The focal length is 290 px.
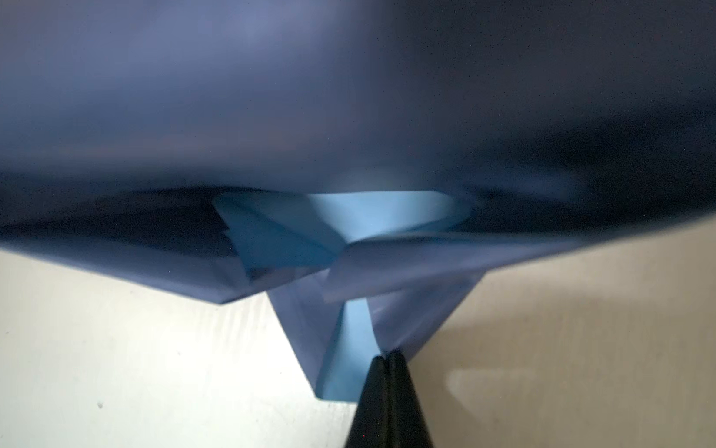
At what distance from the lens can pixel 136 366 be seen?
136 mm

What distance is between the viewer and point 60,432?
0.150 meters

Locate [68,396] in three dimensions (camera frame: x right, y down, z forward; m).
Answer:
(-0.127, 0.071, 0.149)

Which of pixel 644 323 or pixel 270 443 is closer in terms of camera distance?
pixel 644 323

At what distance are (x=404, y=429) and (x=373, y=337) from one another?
0.031 m

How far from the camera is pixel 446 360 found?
0.299 feet

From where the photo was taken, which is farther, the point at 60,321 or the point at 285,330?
the point at 60,321

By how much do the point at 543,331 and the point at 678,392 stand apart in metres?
0.033

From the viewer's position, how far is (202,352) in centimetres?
12.4

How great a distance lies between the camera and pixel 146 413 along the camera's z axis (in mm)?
133

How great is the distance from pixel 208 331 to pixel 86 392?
0.227ft

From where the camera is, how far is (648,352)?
7.2 centimetres

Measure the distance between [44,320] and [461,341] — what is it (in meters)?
0.191

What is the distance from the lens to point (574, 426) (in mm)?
78

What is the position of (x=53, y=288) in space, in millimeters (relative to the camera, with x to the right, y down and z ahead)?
(-142, 28, 157)

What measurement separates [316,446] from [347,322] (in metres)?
0.041

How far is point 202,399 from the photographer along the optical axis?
123mm

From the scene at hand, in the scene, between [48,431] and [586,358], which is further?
[48,431]

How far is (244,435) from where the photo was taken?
4.56 inches

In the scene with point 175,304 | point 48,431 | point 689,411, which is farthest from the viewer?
point 48,431

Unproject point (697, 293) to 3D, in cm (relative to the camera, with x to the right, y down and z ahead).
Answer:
(8.9, 1.7, 6.8)

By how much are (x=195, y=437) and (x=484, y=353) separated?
0.370ft

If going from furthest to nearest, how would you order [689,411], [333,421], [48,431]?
[48,431], [333,421], [689,411]
